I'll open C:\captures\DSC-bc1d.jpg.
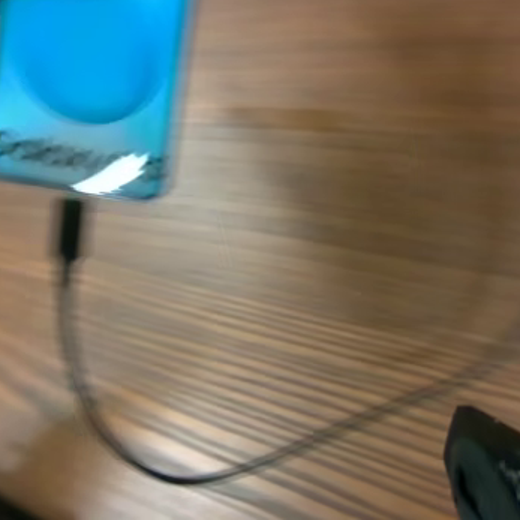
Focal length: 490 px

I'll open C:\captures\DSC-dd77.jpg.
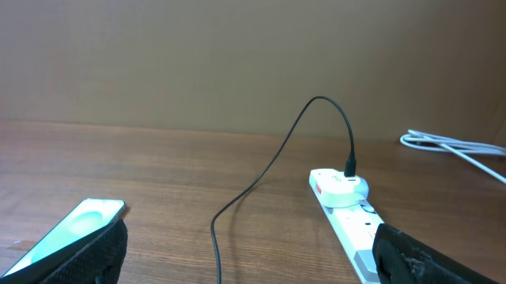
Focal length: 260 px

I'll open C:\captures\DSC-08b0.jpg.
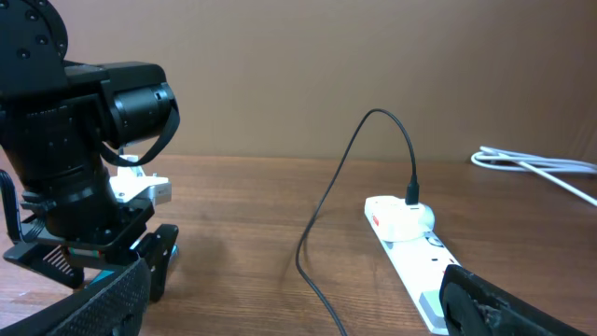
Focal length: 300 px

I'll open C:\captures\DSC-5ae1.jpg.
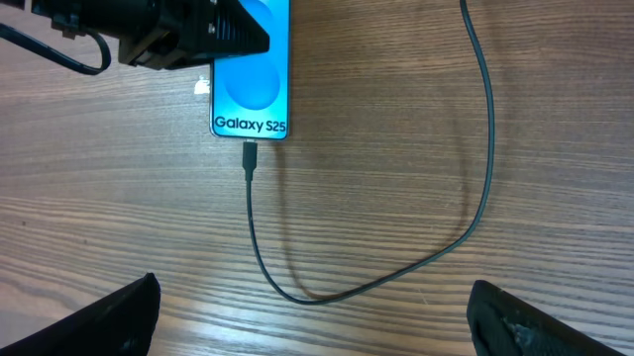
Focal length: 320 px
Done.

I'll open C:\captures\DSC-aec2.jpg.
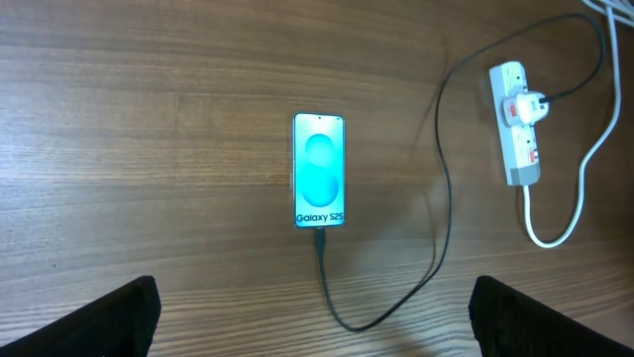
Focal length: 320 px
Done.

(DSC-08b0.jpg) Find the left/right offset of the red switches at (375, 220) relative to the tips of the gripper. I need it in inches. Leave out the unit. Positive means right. 3.9
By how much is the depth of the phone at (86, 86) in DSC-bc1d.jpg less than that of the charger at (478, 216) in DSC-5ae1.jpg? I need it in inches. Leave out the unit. 3.2
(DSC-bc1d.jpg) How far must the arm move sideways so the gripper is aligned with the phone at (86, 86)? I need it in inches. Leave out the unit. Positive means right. -1.8
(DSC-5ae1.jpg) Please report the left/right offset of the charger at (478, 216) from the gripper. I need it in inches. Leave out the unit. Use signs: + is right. 5.2
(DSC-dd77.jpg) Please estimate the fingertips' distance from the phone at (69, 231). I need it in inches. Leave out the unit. 13.3
